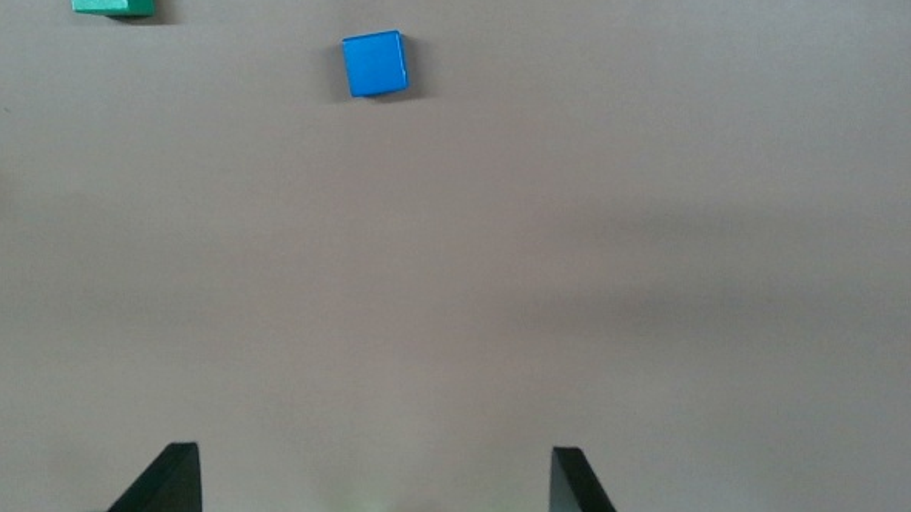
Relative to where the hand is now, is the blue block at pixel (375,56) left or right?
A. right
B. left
B
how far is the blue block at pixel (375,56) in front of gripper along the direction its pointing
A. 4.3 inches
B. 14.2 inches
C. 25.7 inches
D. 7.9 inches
B
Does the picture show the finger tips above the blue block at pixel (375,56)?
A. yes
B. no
B
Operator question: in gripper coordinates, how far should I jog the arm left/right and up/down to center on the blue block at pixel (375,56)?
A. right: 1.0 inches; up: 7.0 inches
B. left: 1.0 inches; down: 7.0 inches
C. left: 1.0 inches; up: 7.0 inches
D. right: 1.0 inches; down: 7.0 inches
C
